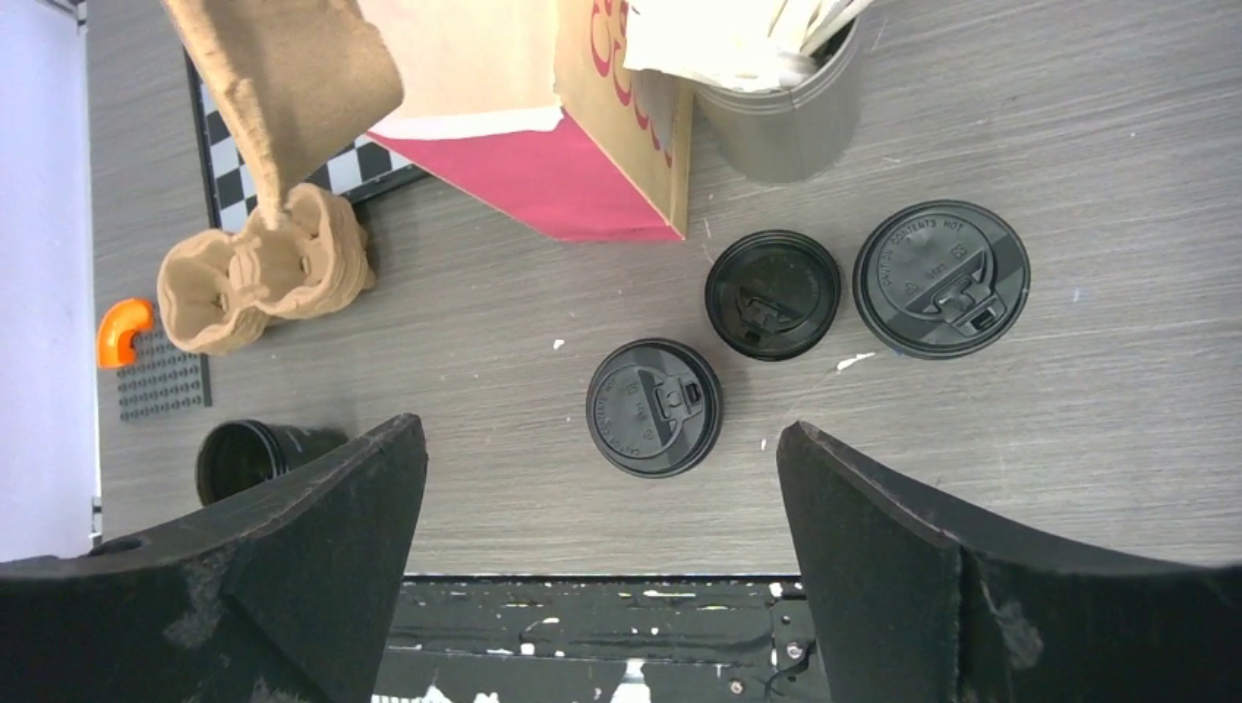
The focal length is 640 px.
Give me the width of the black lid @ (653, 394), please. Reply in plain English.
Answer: The breadth of the black lid @ (653, 394) is about 3.4 in.
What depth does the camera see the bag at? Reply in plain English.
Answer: Relative to the camera, the bag sits at a depth of 12.7 in.
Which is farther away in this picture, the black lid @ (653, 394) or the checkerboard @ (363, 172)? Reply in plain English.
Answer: In this photo, of the black lid @ (653, 394) and the checkerboard @ (363, 172), the more distant one is the checkerboard.
